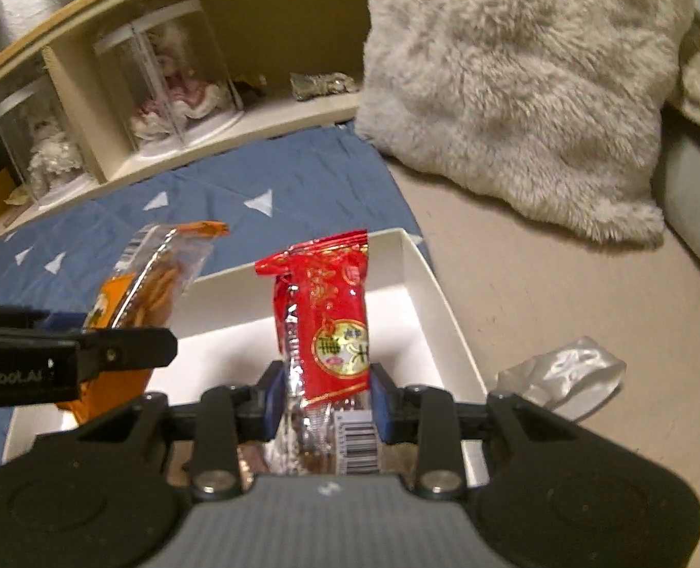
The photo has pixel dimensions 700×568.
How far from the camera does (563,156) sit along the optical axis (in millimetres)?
270

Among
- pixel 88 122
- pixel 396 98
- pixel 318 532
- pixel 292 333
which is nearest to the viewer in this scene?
pixel 318 532

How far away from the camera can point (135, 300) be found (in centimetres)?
15.6

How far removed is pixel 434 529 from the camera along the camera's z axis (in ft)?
0.151

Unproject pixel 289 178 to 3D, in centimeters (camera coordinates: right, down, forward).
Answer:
(-6.4, -11.4, 39.6)

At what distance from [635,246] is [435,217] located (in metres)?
0.204

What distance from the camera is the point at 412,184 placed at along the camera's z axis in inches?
15.33

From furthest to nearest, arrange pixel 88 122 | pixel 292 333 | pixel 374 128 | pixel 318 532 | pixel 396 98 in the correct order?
pixel 88 122 → pixel 374 128 → pixel 396 98 → pixel 292 333 → pixel 318 532

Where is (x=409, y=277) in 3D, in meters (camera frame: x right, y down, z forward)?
(0.041, -0.004, 0.266)

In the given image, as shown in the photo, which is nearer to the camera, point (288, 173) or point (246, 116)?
point (288, 173)

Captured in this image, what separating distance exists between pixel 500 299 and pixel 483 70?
187mm

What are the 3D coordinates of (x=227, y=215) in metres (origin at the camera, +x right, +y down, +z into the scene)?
(-0.125, -0.071, 0.372)

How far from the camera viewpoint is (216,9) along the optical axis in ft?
1.758

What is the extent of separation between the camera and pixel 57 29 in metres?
0.310

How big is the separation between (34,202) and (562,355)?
2.786ft

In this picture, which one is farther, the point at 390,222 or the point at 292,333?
the point at 390,222

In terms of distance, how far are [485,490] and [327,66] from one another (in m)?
0.755

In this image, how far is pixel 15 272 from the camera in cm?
38.2

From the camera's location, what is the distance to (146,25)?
1.217 feet

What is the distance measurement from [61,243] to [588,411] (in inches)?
23.49

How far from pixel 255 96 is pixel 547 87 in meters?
0.511

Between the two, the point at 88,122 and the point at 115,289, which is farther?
the point at 88,122

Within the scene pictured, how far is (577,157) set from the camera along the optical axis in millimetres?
265
